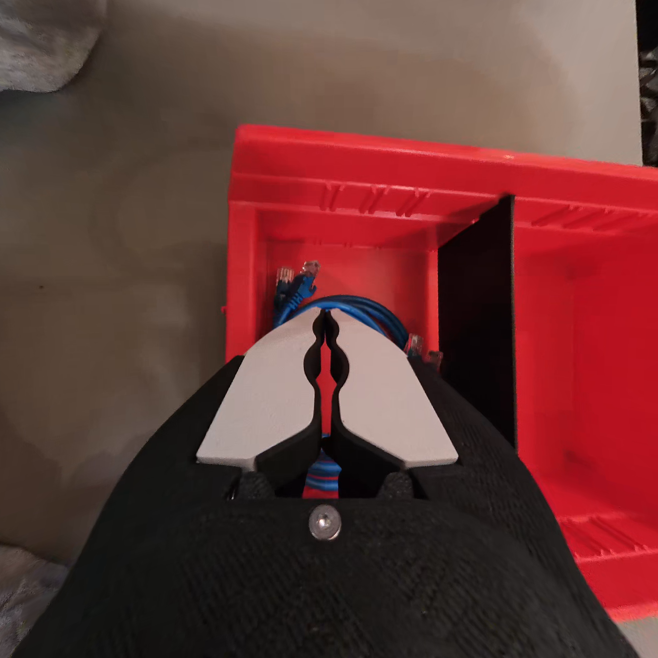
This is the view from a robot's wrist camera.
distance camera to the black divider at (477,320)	17.2 cm
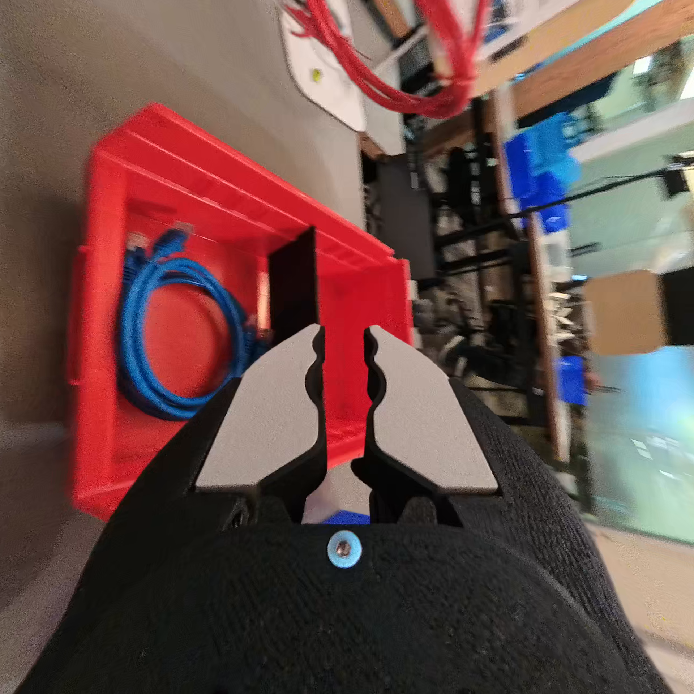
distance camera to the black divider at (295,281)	28.1 cm
